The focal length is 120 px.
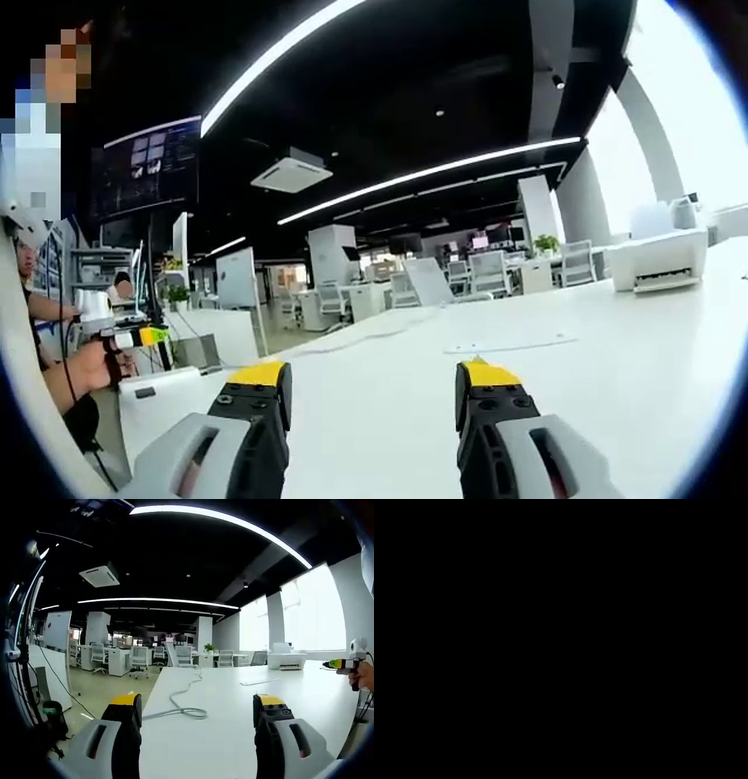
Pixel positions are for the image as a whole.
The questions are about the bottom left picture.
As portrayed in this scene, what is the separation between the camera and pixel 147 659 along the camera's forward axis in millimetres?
3194

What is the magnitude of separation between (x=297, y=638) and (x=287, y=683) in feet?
8.200

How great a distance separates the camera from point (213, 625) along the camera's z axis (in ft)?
22.874

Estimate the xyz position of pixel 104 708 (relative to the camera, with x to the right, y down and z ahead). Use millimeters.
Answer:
(-1268, 972, 1158)

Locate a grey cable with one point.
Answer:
(186, 711)

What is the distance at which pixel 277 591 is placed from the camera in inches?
105.56

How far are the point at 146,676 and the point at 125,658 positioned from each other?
87.1 centimetres

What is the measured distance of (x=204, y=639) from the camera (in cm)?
593.3

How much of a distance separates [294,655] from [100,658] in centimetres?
405.2

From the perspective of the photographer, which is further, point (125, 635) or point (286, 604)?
point (125, 635)

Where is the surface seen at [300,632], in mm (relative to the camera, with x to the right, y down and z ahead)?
(2405, -137, 2036)

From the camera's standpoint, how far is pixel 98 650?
8.747 ft

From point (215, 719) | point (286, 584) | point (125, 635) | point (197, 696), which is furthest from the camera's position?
point (125, 635)

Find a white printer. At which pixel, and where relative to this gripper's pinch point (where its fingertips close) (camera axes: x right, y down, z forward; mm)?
(286,659), offset (875, 149, 802)

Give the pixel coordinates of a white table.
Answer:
[234, 744]

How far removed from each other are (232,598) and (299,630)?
8.516 ft

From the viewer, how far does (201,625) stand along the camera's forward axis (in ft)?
19.492

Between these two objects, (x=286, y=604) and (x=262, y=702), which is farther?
(x=286, y=604)

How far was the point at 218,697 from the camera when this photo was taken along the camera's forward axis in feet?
1.390

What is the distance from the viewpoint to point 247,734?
0.188 metres
